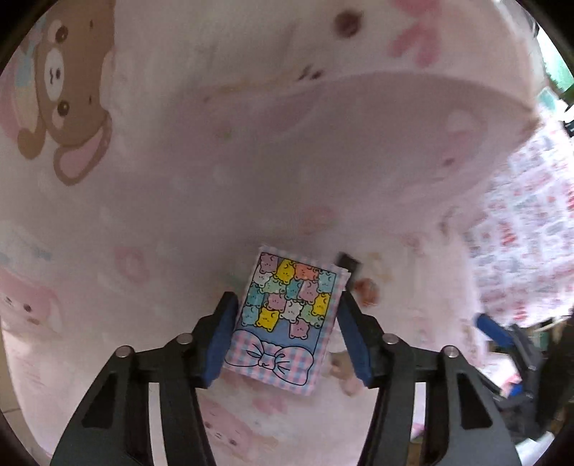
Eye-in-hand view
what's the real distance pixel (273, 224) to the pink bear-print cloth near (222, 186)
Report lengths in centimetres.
3.8

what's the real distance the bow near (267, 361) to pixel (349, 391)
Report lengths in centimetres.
9.3

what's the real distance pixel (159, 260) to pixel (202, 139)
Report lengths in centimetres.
7.2

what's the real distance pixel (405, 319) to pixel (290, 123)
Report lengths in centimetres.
20.2

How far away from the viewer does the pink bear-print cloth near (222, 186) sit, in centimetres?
9.4

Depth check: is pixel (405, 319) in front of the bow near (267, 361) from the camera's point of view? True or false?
false

